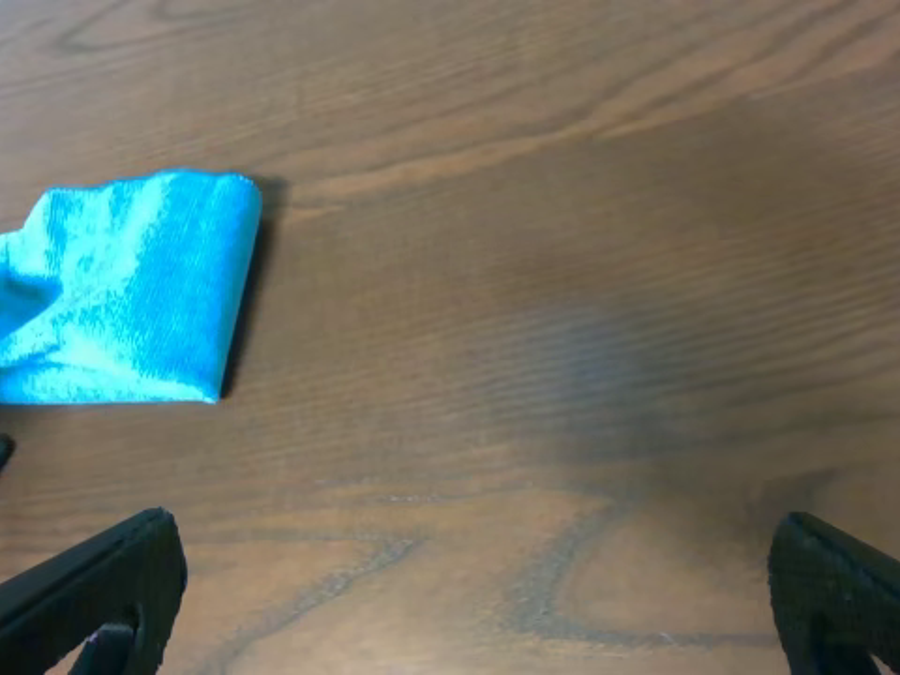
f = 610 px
I want to know the distance between the gripper fingertips and the blue cloth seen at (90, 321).
256 mm
